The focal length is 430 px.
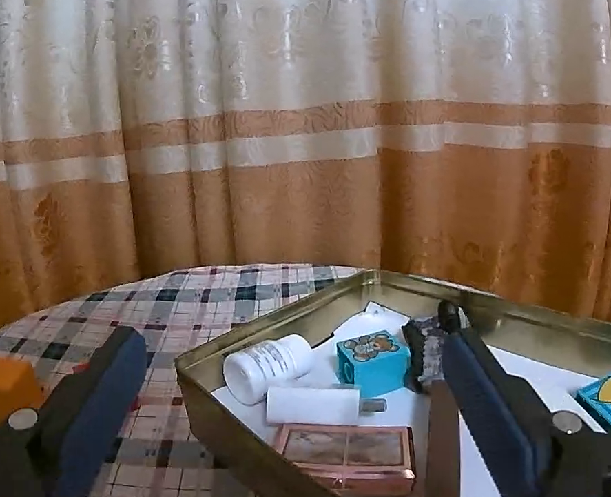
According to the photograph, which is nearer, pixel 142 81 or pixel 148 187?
pixel 142 81

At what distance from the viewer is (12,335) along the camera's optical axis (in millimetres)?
335

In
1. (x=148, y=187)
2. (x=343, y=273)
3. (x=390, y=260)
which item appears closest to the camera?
(x=343, y=273)

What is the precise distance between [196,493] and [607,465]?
0.693 ft

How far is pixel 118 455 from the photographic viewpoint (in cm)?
22.7

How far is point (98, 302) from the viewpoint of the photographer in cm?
40.5

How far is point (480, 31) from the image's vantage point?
0.529m

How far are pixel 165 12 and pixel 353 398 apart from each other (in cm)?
47.8

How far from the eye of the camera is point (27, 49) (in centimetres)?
42.5

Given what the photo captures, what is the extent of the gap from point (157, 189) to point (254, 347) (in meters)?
0.324

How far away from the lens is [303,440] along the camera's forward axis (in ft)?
0.693

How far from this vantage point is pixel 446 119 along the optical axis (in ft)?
1.946

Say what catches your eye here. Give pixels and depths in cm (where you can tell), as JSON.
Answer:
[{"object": "white paper roll", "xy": [313, 407], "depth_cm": 22.7}, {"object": "shallow gold-coloured metal tin", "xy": [261, 413]}, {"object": "dark brown wooden strip", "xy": [441, 465], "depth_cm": 17.8}, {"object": "flat pink rectangular case", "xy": [347, 449], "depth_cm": 20.2}]

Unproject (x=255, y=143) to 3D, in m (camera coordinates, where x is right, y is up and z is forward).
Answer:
(-0.059, 0.125, 0.491)

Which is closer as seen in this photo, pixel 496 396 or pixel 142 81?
pixel 496 396

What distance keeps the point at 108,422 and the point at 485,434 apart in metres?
0.085

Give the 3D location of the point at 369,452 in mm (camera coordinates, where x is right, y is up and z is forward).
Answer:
(33, -105, 199)

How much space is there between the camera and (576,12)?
0.493 meters
